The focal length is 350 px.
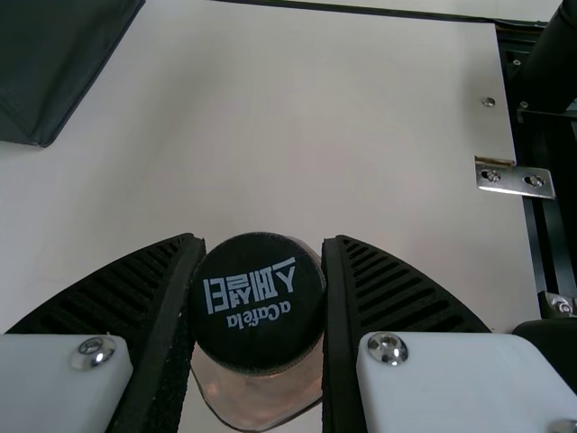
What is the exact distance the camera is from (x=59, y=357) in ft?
0.215

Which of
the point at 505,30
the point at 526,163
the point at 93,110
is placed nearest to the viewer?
the point at 526,163

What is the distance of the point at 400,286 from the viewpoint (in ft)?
0.308

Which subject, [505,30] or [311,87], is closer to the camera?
[311,87]

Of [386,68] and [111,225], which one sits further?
[386,68]

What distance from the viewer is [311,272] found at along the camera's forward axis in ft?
0.335

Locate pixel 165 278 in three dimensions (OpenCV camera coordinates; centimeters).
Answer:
(-3.5, 1.9, 9.9)

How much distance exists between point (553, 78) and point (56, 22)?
19.93 inches

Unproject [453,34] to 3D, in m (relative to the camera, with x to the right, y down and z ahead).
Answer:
(0.208, -0.222, 0.439)

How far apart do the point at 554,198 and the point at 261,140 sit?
0.281 m

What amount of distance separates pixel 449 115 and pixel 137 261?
0.362 metres

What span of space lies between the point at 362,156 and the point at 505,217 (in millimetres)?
139

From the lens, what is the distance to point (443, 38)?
1.426 ft

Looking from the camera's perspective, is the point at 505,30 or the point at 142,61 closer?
the point at 142,61

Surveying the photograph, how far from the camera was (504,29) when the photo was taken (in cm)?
44.8

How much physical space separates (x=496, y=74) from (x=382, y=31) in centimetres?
14.5

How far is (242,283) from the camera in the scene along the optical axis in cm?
9.9

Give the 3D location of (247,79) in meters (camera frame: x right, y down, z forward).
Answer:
(-0.047, -0.150, 0.400)

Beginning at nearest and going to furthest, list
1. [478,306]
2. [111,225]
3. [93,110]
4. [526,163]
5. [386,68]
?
[478,306] < [111,225] < [526,163] < [93,110] < [386,68]

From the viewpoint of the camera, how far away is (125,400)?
0.213 ft

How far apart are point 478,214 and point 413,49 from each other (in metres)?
0.229

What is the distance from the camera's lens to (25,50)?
1.054ft

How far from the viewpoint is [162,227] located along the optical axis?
1.012ft
